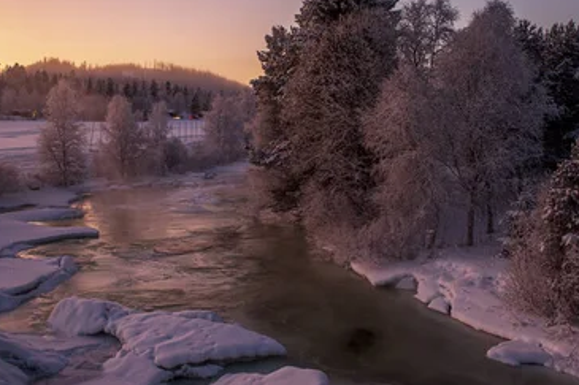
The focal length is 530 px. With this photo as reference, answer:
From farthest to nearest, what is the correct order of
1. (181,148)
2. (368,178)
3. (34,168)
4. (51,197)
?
(181,148) → (34,168) → (51,197) → (368,178)

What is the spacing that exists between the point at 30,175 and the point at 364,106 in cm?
3727

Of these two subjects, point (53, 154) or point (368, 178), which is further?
point (53, 154)

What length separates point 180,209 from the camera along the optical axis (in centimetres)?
3997

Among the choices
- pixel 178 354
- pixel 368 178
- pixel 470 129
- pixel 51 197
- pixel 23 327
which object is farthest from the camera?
pixel 51 197

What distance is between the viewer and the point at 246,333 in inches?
644

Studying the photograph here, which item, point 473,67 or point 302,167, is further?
point 302,167

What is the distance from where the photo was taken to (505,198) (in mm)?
25646

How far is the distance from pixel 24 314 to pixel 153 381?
7.62m

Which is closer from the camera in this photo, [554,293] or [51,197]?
[554,293]

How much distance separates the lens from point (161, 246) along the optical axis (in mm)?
28328

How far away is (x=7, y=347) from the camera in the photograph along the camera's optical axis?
48.2ft

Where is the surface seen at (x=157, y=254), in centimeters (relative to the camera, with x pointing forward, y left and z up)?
(2673, 642, -301)

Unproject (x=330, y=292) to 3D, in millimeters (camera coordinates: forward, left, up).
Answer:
(21540, -1688, -3996)

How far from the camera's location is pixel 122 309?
18259mm

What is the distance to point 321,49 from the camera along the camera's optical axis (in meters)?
27.1

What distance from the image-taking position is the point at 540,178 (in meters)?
25.3

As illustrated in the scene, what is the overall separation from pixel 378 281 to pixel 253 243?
29.5 feet

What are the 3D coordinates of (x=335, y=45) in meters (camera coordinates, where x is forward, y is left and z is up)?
(27.01, -2.40, 7.63)

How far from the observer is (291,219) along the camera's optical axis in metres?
34.7

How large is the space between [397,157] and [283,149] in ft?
33.0

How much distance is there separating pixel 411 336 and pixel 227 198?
29.5 meters

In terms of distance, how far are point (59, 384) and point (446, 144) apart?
17432mm
